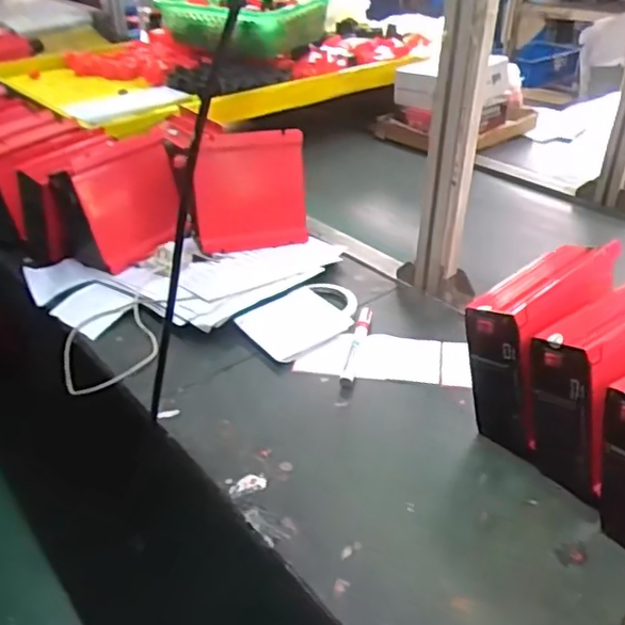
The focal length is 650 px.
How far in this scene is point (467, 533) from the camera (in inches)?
21.71

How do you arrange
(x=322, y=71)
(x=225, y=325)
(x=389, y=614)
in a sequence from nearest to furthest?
(x=389, y=614) → (x=225, y=325) → (x=322, y=71)

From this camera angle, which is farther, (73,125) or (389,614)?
(73,125)

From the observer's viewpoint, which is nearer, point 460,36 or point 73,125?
point 460,36

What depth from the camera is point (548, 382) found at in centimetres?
55.5

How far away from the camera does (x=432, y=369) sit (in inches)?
28.94

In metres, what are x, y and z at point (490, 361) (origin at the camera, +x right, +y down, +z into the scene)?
(0.165, 0.045, 0.600)

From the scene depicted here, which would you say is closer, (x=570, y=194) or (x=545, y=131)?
(x=570, y=194)

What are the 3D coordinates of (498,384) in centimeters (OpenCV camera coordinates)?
(17.5, 6.8, 60.6)

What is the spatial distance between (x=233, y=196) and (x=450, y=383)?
1.441 feet

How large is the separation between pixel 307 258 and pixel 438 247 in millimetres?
189

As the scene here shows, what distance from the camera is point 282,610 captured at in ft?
4.223

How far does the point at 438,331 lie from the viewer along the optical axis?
0.837m

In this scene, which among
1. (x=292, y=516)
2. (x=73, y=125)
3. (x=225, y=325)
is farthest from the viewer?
(x=73, y=125)

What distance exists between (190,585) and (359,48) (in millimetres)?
1157

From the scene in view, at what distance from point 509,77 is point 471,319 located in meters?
1.013

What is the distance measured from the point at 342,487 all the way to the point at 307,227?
469 mm

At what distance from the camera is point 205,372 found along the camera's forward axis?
75.2cm

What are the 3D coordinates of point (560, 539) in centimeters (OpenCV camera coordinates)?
(20.9, 19.1, 54.4)

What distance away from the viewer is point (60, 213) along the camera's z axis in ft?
2.773

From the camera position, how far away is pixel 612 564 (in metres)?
0.522

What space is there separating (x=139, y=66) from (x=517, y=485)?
1.110m

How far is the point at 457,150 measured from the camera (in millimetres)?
734
